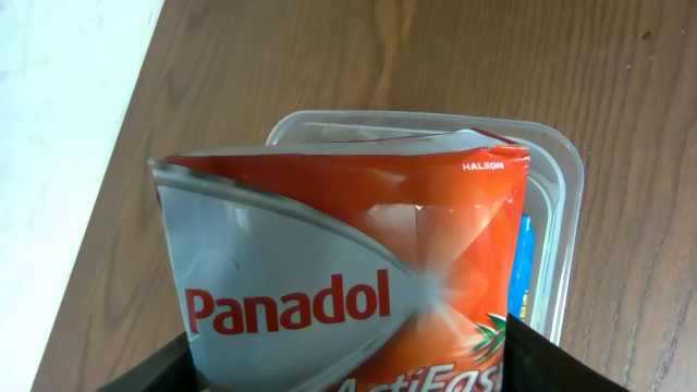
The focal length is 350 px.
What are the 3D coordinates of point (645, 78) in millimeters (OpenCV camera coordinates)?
(160, -64, 191)

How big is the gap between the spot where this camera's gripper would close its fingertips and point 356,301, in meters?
0.037

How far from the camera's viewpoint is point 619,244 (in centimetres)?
17.9

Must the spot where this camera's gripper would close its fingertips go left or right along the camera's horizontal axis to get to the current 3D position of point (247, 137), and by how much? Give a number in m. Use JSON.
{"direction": "left", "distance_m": 0.094}

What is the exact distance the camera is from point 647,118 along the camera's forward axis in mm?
186

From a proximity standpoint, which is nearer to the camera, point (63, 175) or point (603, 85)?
point (603, 85)

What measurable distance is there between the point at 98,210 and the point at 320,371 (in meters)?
0.453

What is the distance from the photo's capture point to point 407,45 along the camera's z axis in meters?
0.267

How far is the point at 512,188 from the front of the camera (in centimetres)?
6.6

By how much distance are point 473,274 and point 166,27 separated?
50.7cm

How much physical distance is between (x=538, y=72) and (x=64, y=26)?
17.62 inches

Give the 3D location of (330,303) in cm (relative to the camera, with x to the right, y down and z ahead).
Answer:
(-0.4, 1.9, 6.2)

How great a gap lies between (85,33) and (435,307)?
477mm

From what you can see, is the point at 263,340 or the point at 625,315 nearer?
the point at 263,340

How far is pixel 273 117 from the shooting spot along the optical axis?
31.5 centimetres

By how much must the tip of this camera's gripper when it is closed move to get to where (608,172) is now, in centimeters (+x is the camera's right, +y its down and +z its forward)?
(13.9, -4.7, 9.3)

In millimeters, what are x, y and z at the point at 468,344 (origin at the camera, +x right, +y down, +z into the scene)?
(22, 28, 66)

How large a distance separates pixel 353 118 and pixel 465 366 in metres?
0.220

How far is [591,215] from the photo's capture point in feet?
0.615

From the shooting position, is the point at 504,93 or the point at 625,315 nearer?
the point at 625,315

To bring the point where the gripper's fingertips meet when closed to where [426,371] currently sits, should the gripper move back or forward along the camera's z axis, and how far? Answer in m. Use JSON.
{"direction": "back", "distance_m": 0.030}

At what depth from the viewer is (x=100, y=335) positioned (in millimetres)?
357

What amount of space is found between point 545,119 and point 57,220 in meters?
0.472

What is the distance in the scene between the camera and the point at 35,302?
378 mm

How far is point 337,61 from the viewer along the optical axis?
0.295 metres

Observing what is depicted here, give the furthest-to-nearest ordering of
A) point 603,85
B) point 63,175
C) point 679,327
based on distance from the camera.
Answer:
point 63,175
point 603,85
point 679,327

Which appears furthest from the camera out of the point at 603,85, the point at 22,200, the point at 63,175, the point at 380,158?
the point at 63,175
